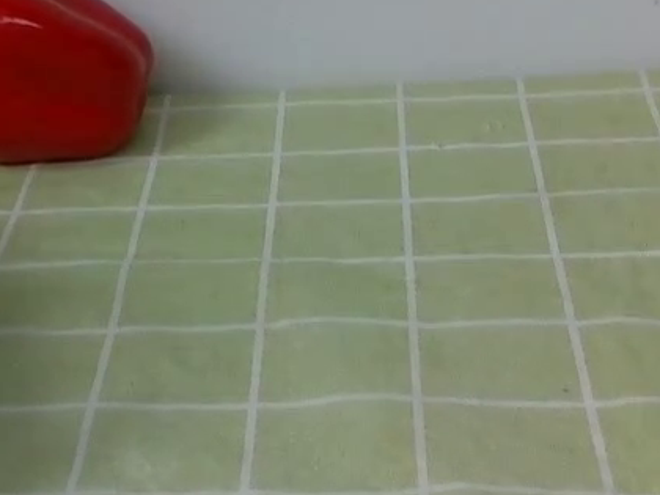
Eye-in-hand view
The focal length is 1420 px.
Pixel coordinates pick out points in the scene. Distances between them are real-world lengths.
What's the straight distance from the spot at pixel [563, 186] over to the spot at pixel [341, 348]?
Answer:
Around 11.4 cm.
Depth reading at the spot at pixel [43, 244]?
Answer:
Around 47.7 cm.
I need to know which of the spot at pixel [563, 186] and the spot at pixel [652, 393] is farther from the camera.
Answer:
The spot at pixel [563, 186].
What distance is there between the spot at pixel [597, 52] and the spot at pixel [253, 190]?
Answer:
Around 15.2 cm.
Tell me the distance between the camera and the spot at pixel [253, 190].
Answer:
Around 49.9 cm.
